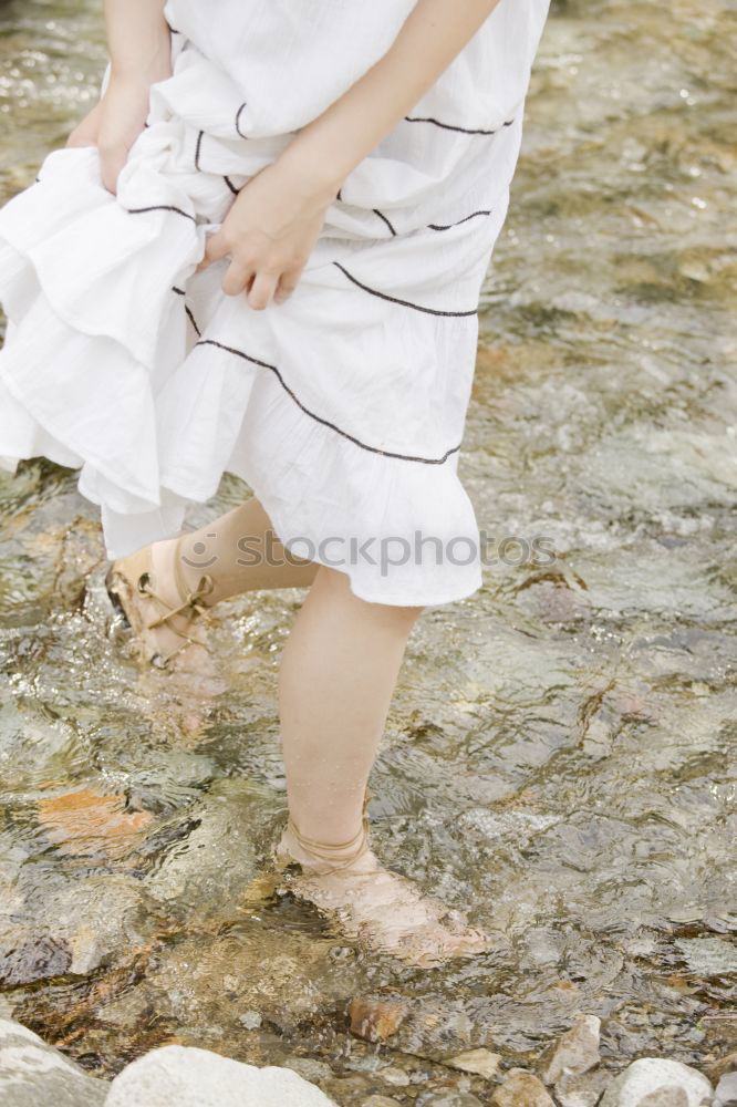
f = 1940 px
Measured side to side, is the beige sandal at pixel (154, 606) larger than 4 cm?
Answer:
yes
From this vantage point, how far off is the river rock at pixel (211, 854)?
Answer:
183 cm
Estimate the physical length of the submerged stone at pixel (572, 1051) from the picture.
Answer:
7 cm
